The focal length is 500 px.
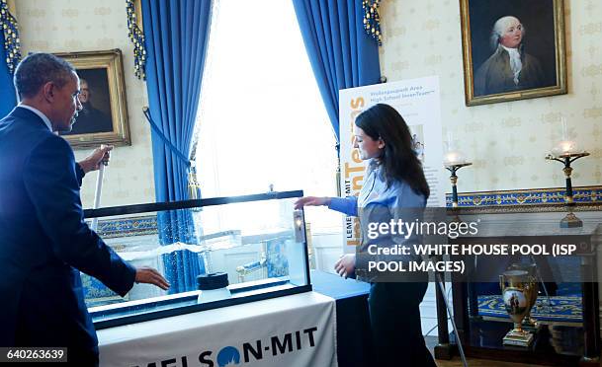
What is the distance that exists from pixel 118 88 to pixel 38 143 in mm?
3515

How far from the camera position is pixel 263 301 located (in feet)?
8.04

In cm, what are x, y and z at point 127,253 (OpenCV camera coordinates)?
(-80, 32, 230)

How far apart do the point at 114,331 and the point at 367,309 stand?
3.88 ft

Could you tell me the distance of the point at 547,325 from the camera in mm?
3957

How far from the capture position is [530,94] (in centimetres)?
411

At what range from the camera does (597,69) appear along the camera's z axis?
3914 mm

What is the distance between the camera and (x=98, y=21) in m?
5.01

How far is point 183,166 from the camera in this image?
4.96 m

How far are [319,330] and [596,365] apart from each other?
7.15 ft

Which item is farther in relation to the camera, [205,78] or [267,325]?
[205,78]

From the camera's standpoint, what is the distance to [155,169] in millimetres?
4951

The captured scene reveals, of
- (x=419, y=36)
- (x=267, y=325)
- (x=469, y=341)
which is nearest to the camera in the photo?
(x=267, y=325)

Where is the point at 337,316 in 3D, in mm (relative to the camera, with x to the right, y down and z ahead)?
(178, 647, 2431)

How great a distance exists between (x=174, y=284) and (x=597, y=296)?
3053mm

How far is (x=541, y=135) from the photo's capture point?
4135 millimetres

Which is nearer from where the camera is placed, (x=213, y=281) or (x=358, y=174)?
(x=213, y=281)

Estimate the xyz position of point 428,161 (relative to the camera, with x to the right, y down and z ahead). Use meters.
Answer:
(1.04, -0.18, 4.06)

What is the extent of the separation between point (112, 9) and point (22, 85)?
3.61 metres

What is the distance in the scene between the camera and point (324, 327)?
93.6 inches

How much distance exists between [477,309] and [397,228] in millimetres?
2578

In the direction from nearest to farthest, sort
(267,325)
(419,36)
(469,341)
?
(267,325), (469,341), (419,36)

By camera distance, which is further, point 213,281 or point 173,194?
point 173,194
